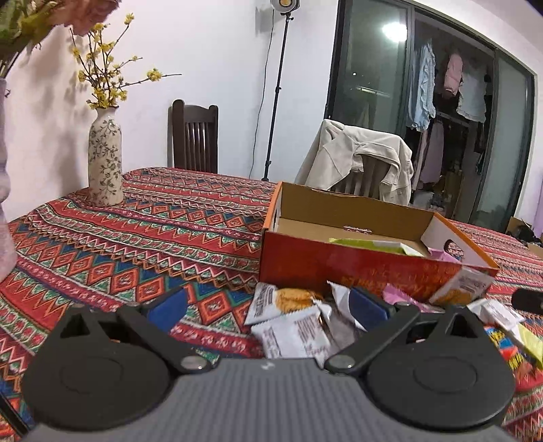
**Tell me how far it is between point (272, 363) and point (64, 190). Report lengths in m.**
0.59 metres

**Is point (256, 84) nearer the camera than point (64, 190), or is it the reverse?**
point (64, 190)

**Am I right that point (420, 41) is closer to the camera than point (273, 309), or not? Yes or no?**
no

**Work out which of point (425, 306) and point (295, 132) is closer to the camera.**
point (425, 306)

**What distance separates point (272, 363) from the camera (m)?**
0.06 metres

